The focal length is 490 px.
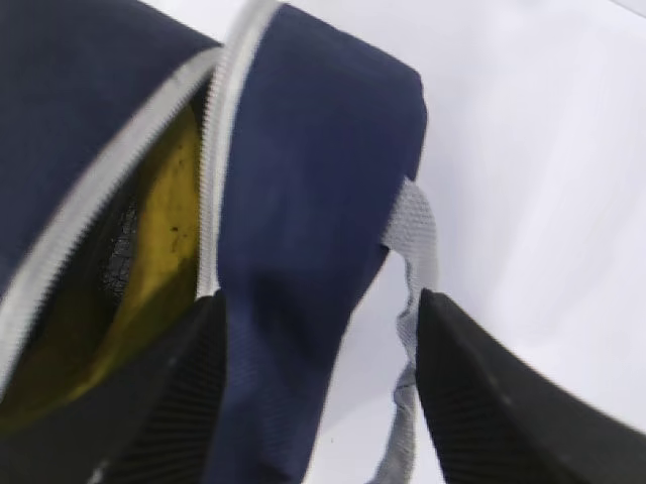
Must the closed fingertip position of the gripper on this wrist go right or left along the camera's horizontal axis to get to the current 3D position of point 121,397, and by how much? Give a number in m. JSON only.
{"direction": "left", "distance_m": 0.030}

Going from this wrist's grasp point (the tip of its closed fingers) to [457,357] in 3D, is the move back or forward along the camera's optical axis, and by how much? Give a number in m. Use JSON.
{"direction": "back", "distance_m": 0.028}

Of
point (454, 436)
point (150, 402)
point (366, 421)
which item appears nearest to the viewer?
point (150, 402)

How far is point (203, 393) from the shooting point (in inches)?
3.94

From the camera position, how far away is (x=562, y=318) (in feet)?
1.165

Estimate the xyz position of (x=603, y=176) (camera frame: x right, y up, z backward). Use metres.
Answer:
(0.205, 0.034, -0.369)

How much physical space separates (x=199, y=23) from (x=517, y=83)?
0.786 feet

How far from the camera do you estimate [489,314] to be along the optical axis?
35.2 cm

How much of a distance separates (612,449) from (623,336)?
1.137ft

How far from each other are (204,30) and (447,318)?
32.8 cm

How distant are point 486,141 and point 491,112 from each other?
2.3 centimetres

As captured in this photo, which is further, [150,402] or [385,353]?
[385,353]

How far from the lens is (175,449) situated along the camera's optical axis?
8.4cm

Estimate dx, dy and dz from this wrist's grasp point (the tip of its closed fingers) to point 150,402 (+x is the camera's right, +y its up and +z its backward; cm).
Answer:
(-2.5, -0.1, 4.6)

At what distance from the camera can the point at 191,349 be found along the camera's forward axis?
0.302 feet

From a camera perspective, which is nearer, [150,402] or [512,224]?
[150,402]

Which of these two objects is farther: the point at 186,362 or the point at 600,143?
the point at 600,143

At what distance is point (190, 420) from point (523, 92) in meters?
0.355

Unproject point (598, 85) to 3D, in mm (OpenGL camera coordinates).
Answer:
(205, 104, -376)

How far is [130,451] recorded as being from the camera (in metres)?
0.064

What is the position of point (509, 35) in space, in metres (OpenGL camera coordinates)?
(0.139, 0.142, -0.377)

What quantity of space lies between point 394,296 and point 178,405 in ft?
0.904

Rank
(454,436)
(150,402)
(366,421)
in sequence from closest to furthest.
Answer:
(150,402)
(454,436)
(366,421)

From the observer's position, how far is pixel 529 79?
0.374 metres

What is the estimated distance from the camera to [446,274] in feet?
1.160

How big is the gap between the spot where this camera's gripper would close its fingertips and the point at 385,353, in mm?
236

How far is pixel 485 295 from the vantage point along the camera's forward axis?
354 millimetres
